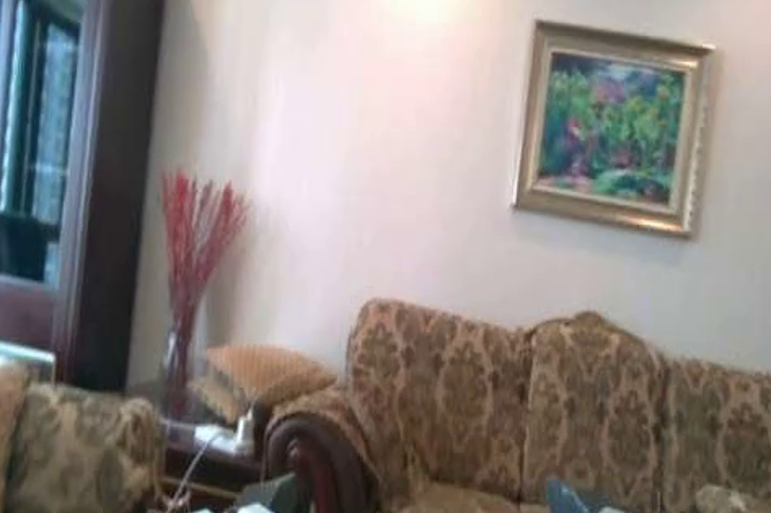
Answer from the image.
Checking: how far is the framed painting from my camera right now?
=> About 8 feet.
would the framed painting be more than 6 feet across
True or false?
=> False.
